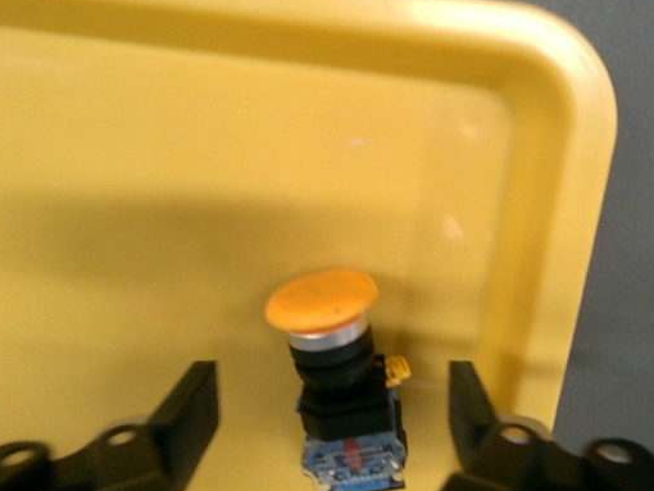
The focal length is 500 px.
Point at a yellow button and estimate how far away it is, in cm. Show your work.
Position in the image: (323, 300)
Edges: (265, 316), (376, 288)
Size in pixels = √((376 − 265)² + (316 − 288)²) = 114 px
Physical size ≈ 3.8 cm
Depth = focal length × physical size / size in pixels = 500 × 3.8 / 114 = 16.7 cm
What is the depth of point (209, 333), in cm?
19.7
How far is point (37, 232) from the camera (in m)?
0.190
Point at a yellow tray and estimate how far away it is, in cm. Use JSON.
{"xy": [176, 136], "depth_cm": 18.3}
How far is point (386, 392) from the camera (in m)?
0.170
